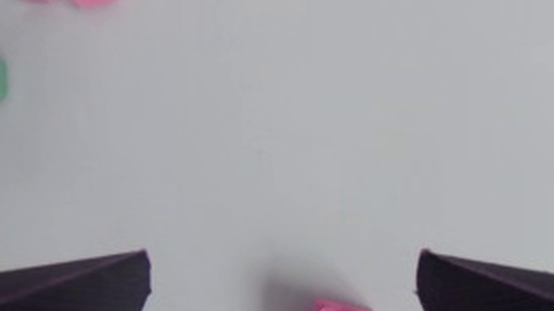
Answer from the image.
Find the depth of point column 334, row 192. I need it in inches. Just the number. 9.8
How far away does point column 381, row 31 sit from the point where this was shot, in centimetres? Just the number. 27.1
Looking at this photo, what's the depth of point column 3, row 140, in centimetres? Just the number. 29.4
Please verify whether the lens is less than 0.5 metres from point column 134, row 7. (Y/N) Y
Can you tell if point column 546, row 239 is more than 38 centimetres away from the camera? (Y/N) N
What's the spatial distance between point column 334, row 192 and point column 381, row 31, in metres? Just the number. 0.105
